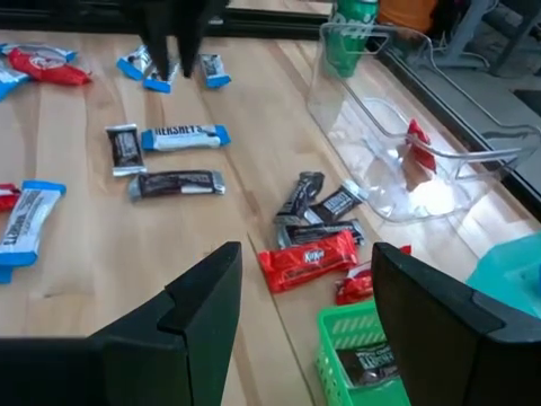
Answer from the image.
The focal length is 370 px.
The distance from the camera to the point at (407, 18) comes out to 290.5 cm.
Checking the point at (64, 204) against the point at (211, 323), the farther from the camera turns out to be the point at (64, 204).
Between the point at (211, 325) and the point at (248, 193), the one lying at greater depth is the point at (248, 193).
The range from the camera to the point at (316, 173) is 39.7 cm.
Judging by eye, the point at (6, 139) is 37.0 cm from the camera.
